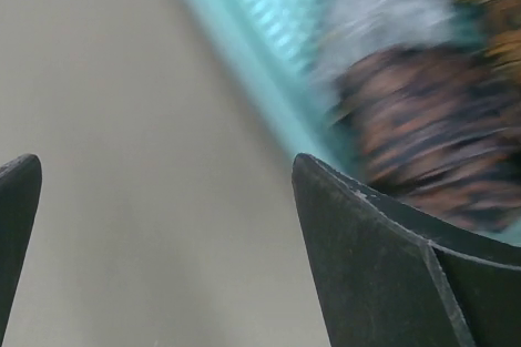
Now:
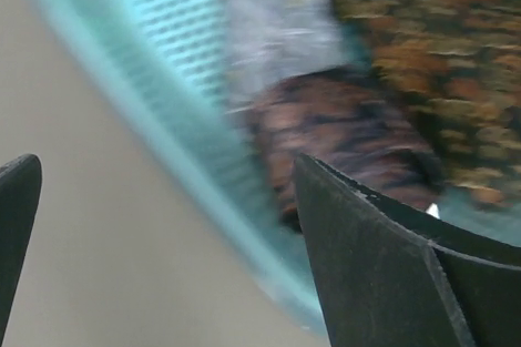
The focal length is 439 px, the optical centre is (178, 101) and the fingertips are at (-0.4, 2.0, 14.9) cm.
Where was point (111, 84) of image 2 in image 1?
[212, 28]
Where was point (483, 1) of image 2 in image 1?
out of view
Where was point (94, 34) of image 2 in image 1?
out of view
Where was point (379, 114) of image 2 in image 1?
[494, 94]
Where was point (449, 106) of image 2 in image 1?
out of view
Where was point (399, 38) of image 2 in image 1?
out of view
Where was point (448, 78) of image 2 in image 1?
out of view
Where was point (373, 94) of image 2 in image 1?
[484, 75]
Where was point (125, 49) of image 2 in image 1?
out of view
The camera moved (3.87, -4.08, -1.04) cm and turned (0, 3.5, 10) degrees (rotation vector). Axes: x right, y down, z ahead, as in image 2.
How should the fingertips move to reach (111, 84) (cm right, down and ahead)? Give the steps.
Match in image 1: (212, 28)
Lens distortion: small
With the camera's turn undone = (212, 28) rotated by (0, -3.5, -10) degrees = (172, 26)
Shift in x = 172 - 111 = 61 px
Pixels from centre = 172 - 178 = -6 px
Depth = (focal length * move right - pixels from centre * move ahead) / shift = (439 * 3.87 - (-6) * (-1.04)) / 61 = (1698.93 - 6.24) / 61 = 1692.69 / 61 = 27.7 cm
Right of the camera = (x - centre x) * depth / focal length = (111 - 178) * 27.7 / 439 = -4.2 cm
Down from the camera = (y - centre y) * depth / focal length = (84 - 101) * 27.7 / 439 = -1.1 cm
Offset = (right, down, depth) - fingertips = (-4.2, -1.1, 27.7) - (-0.4, 2.0, 14.9) = (-3.8, -3.1, 12.8) cm
Is that point where the fingertips would close? no
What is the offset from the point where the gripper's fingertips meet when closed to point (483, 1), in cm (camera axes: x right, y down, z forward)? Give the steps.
Match in image 1: out of view, so can't triangulate
Depth ~ 28.2 cm
Right of the camera ~ 19.9 cm
Down from the camera ~ -6.5 cm
Offset = (right, down, depth) - fingertips = (19.9, -6.5, 28.2) - (-0.4, 2.0, 14.9) = (20.3, -8.5, 13.3) cm
Is that point where the fingertips would close? no
